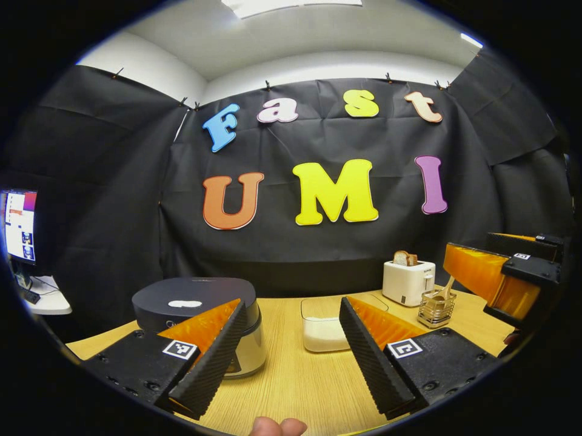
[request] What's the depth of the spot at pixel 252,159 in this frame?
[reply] 86.1 centimetres.
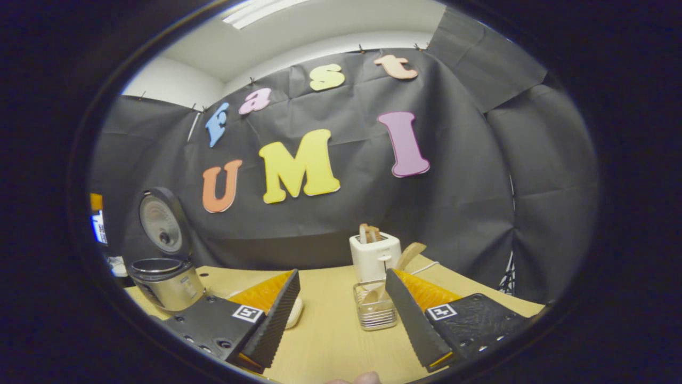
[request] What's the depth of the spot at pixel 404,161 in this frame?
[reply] 61.0 centimetres.
